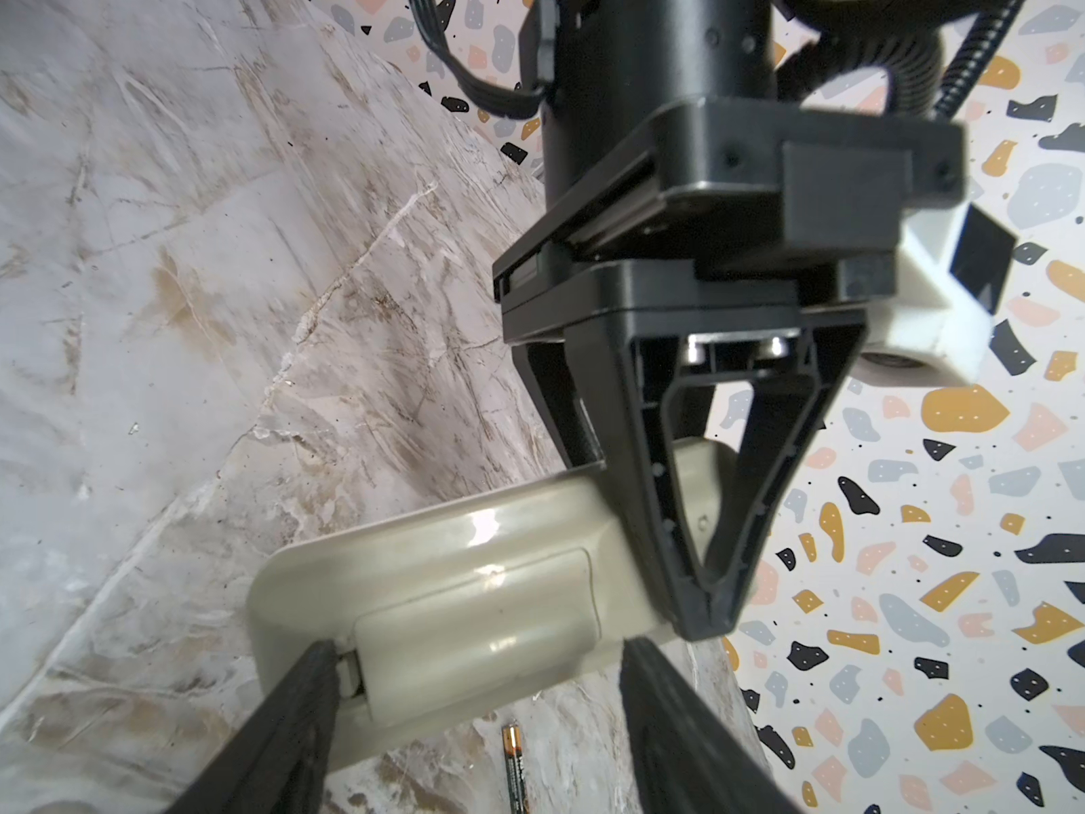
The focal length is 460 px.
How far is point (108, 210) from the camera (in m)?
0.233
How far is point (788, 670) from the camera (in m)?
0.592
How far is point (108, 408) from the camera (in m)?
0.200
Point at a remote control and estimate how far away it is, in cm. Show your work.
Location: (461, 564)
Edges: (259, 679), (626, 538)
Span in the image = √((626 - 259)² + (679 - 538)²) = 393 px
Real span ≈ 8.7 cm
Distance = focal length × real span / span in the image = 460 × 8.7 / 393 = 10.2 cm
